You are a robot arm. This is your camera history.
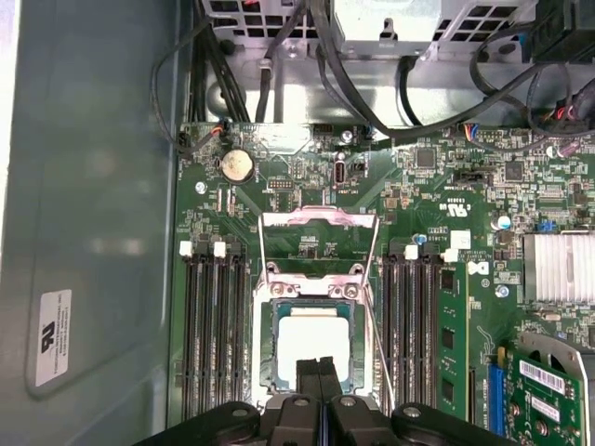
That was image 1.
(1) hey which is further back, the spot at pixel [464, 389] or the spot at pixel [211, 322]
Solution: the spot at pixel [211, 322]
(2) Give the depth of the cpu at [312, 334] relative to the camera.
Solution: about 225 mm
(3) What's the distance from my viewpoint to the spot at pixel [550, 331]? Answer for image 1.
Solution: about 232 mm
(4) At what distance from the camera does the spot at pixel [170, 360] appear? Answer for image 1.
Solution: about 232 mm
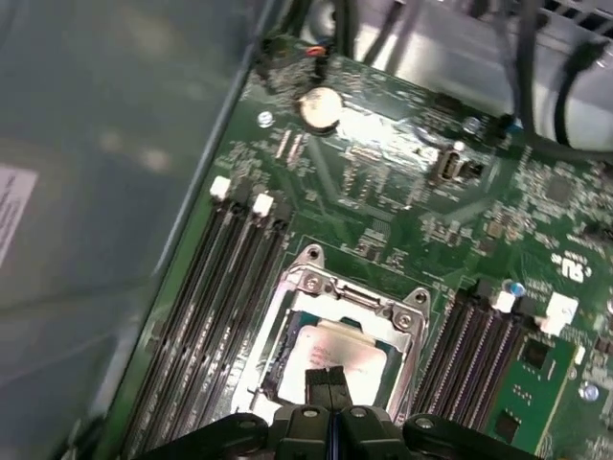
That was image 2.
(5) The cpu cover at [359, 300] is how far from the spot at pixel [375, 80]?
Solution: about 108 mm
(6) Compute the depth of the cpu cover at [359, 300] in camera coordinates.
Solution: about 179 mm
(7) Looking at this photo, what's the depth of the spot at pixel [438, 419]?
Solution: about 107 mm
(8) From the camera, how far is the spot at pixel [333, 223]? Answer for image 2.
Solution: about 185 mm
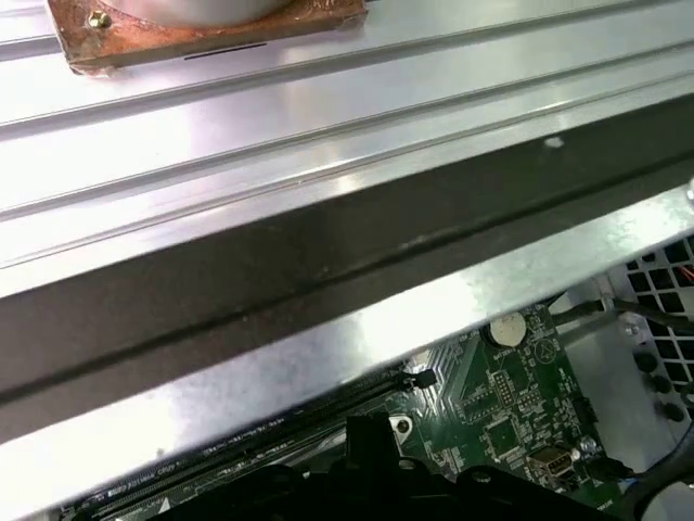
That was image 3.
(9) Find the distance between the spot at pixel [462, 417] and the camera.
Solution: about 202 mm
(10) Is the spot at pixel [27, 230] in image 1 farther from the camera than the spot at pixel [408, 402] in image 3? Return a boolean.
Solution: false
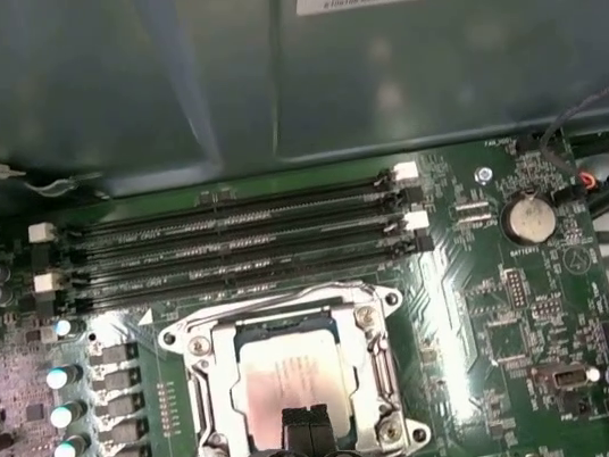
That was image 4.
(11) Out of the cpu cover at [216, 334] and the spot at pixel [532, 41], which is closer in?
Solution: the spot at pixel [532, 41]
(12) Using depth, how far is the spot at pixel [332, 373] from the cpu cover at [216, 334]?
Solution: about 49 mm
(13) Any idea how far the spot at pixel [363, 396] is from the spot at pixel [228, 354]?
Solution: about 56 mm
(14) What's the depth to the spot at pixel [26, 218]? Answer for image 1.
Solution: about 110 mm
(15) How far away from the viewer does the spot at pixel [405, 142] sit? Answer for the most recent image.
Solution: about 199 mm
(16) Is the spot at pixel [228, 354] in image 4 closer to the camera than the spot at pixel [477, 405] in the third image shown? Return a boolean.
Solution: true
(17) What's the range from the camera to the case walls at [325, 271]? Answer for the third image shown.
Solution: about 43 mm
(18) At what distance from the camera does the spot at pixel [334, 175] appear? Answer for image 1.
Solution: about 234 mm
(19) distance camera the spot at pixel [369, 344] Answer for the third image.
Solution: about 44 mm
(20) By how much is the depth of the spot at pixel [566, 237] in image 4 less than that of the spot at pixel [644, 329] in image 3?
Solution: 43 mm
